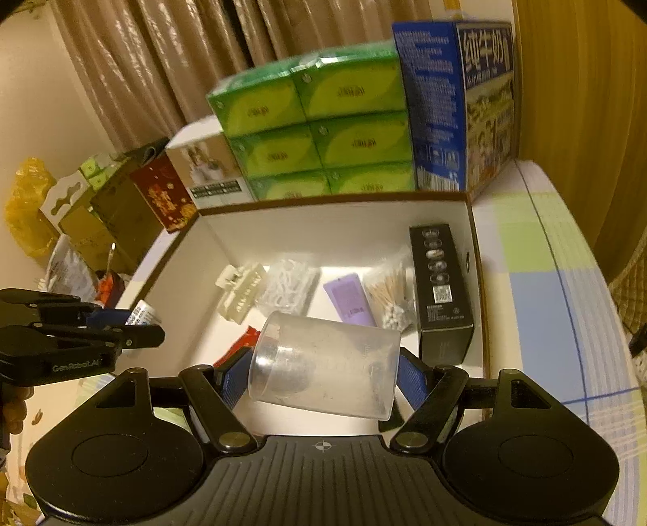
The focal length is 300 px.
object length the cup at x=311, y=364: 6.2 centimeters
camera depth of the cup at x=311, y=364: 12.4 centimeters
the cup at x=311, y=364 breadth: 4.1 centimeters
